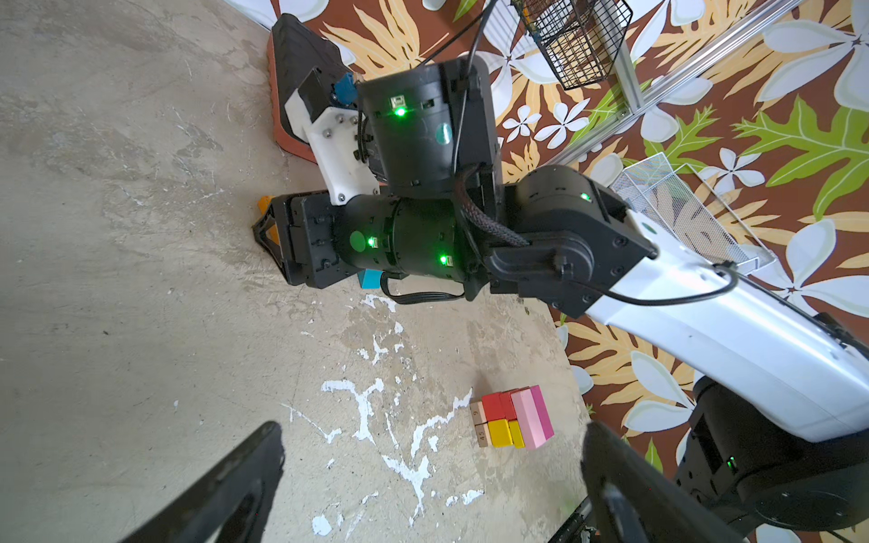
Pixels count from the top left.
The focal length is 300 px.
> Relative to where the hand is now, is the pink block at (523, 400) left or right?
right
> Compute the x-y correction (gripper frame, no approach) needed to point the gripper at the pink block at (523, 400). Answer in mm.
right 117; down 221
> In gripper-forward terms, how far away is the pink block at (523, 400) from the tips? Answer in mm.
208
